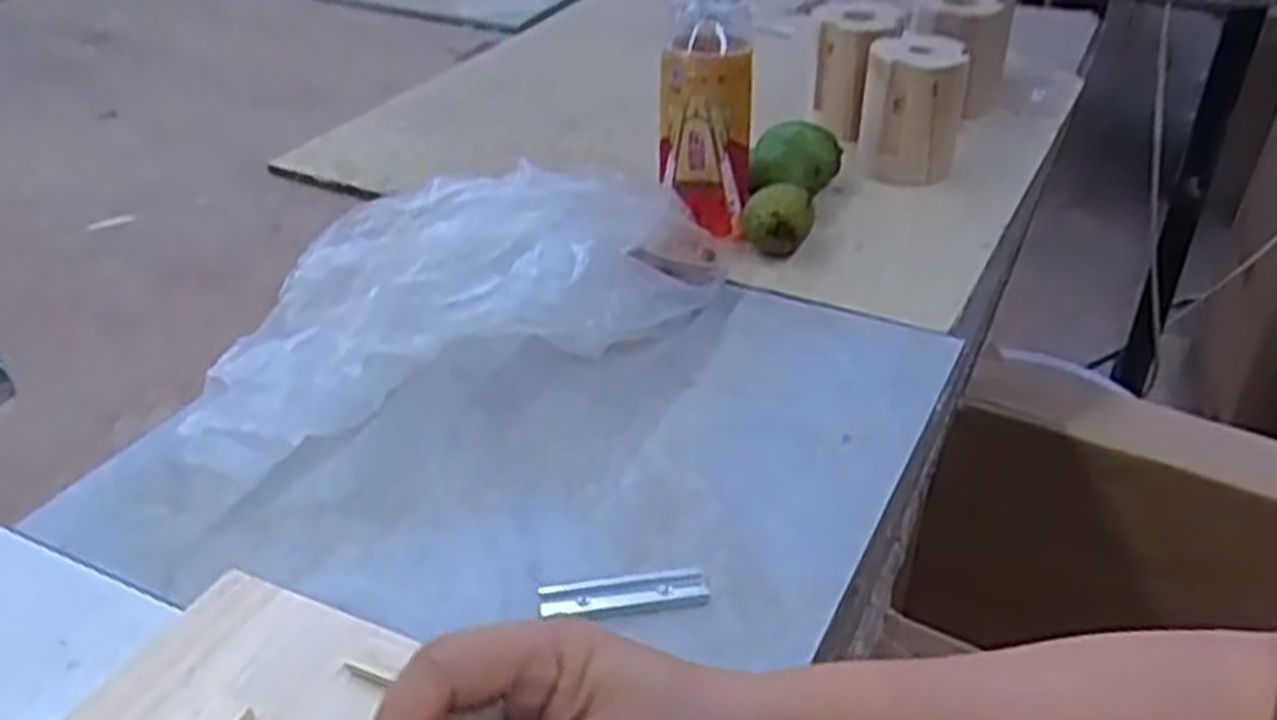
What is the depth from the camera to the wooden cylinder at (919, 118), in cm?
90.6
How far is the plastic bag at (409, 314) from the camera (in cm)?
64.4
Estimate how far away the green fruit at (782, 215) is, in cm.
79.2
